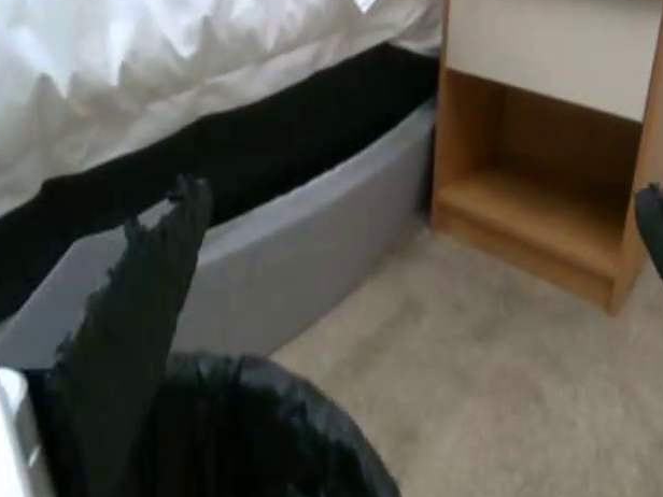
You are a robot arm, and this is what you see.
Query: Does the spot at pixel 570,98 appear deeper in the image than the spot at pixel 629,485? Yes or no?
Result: Yes.
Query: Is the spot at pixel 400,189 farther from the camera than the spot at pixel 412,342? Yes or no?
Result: Yes.
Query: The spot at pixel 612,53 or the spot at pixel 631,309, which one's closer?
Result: I'd say the spot at pixel 612,53.
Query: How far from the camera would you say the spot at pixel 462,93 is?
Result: Maybe 106.7 cm.
